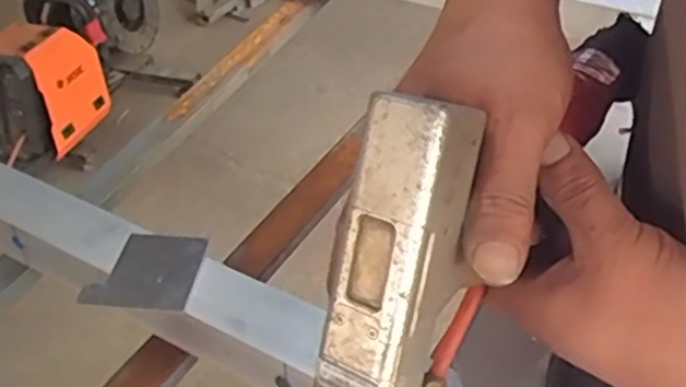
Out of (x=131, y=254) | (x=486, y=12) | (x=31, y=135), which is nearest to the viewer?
(x=486, y=12)

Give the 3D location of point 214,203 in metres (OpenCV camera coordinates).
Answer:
(-0.368, 0.030, 2.061)

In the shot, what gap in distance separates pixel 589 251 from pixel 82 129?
1950mm

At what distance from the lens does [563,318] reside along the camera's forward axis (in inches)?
11.73

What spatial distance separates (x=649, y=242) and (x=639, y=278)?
0.053ft

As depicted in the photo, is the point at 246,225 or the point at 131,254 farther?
the point at 246,225

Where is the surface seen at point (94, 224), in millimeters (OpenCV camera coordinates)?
(-199, 25, 575)

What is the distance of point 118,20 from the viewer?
220.2 centimetres

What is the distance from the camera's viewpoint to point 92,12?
205.8cm

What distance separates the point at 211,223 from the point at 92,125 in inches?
18.06

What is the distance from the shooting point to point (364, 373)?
0.862 ft

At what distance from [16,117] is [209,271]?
5.260ft

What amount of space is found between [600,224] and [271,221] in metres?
0.453

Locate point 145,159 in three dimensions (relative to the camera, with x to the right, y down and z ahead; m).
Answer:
(-0.224, -0.039, 0.818)

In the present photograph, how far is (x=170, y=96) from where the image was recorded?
256.3cm

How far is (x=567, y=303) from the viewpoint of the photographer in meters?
0.297

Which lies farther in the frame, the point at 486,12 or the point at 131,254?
the point at 131,254

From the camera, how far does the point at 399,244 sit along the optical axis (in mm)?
252

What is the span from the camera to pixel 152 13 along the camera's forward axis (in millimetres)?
2357

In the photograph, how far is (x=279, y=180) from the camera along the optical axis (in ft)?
7.409

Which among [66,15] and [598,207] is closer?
[598,207]

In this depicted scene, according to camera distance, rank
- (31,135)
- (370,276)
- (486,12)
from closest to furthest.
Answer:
(370,276)
(486,12)
(31,135)
